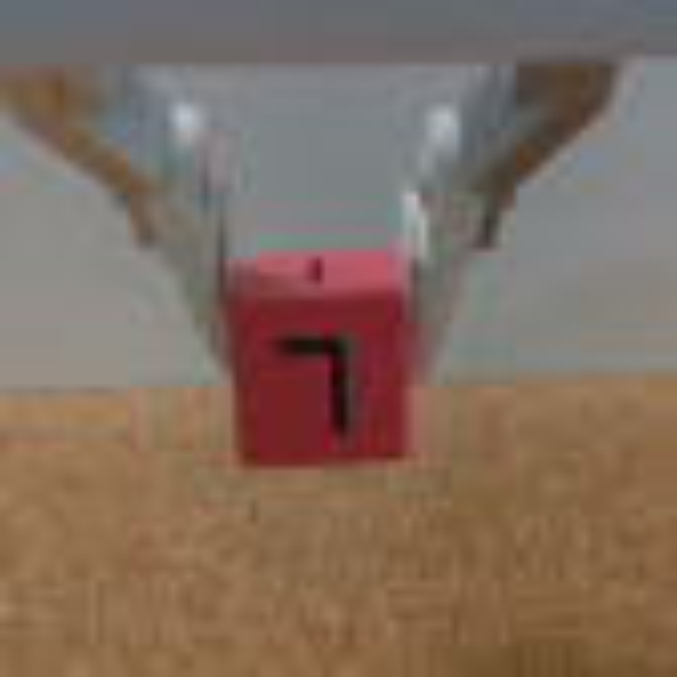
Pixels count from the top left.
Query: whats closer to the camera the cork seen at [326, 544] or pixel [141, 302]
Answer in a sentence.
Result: The cork seen at [326, 544] and pixel [141, 302] differ in depth, and the closer of them is the cork seen at [326, 544].
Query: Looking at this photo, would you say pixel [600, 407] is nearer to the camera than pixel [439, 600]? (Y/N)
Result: N
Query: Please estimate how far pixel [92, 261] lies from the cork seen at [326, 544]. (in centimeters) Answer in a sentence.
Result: The 3D distance between pixel [92, 261] and the cork seen at [326, 544] comes to 16.9cm.
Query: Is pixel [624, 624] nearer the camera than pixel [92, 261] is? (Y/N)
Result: Y
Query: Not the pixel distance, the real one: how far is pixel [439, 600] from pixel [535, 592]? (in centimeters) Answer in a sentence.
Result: Taking depth into account, pixel [439, 600] and pixel [535, 592] are 3.4cm apart.
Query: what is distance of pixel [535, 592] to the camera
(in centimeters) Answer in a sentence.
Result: The estimated depth of pixel [535, 592] from the camera is 29.5cm.
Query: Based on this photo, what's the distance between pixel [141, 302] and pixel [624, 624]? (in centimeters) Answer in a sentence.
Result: As the crow flies, pixel [141, 302] to pixel [624, 624] is 24.5cm.
